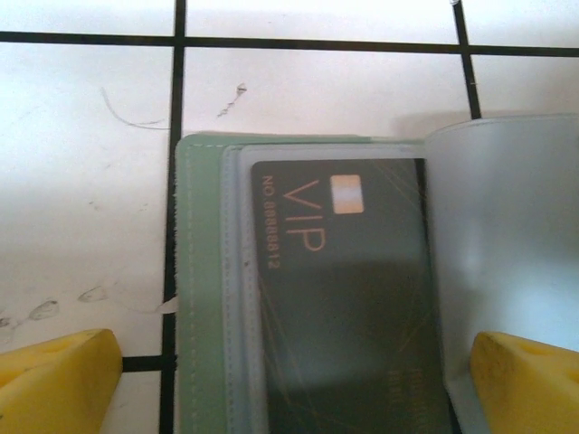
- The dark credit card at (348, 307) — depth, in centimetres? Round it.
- Close to 9 cm.
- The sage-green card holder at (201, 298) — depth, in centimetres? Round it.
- Close to 9 cm.
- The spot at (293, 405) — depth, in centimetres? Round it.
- Close to 9 cm.
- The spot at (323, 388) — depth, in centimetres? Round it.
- Close to 9 cm.
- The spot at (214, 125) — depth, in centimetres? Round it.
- Close to 11 cm.
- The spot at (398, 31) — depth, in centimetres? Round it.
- Close to 13 cm.
